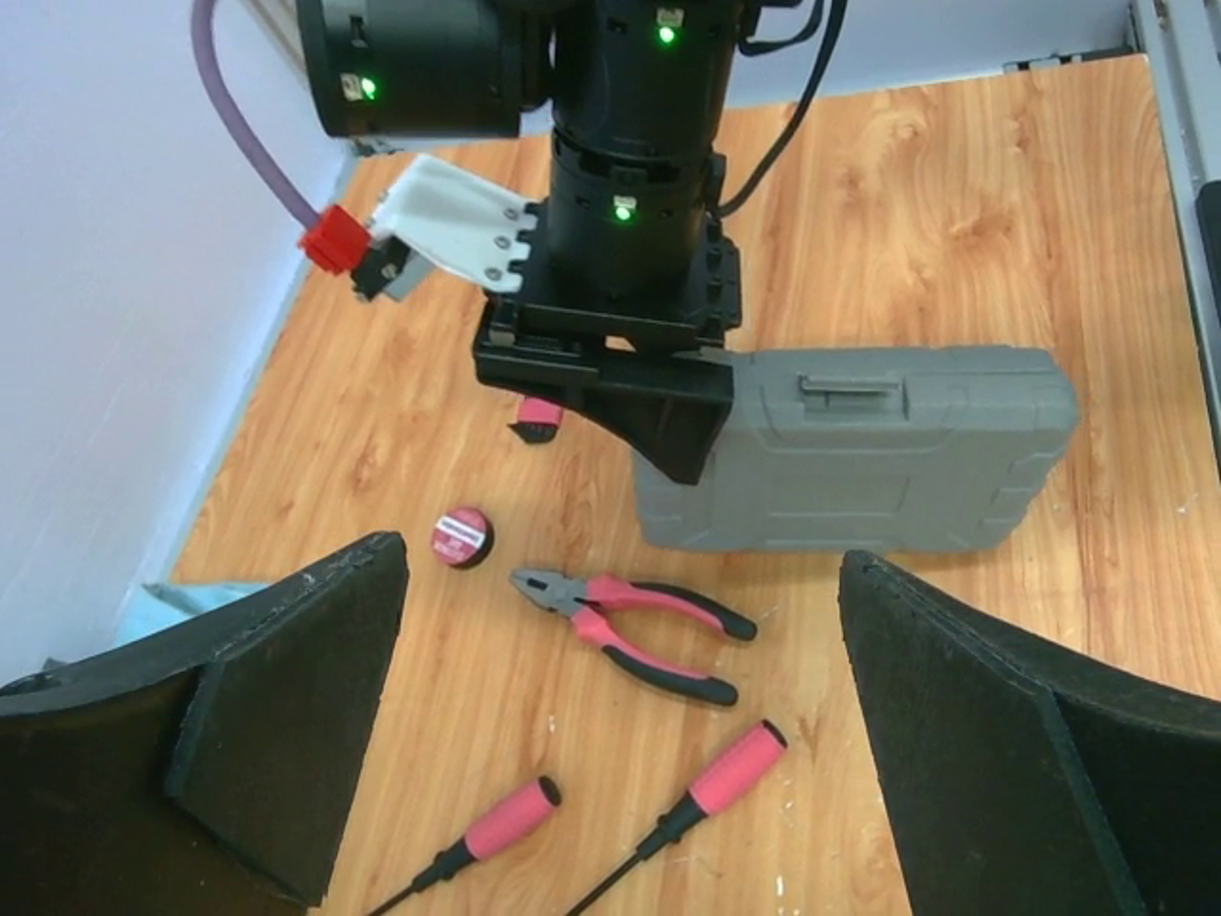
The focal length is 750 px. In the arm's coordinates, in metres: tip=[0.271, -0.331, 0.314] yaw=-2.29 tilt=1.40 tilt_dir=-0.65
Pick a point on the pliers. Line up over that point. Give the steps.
Pliers: at (579, 600)
Spot straight below the gripper: (807, 767)
Offset right in the image ≈ -0.128 m
Offset up in the image ≈ 0.097 m
Image right, in the arm's axes = (cos(yaw), sin(yaw)) = (cos(-2.29), sin(-2.29)) = (-0.659, -0.752)
Image up, in the arm's axes = (-sin(yaw), cos(yaw)) = (0.752, -0.659)
Move = offset right × image right + offset up × image up = -0.128 × (-0.659, -0.752) + 0.097 × (0.752, -0.659) = (0.157, 0.032) m
Goal = tip + move = (0.271, -0.331) + (0.157, 0.032) = (0.428, -0.299) m
Distance to move = √(0.157² + 0.032²) = 0.160 m
Lined up already (within 0.02 m)? 0.160 ≥ 0.02, so no
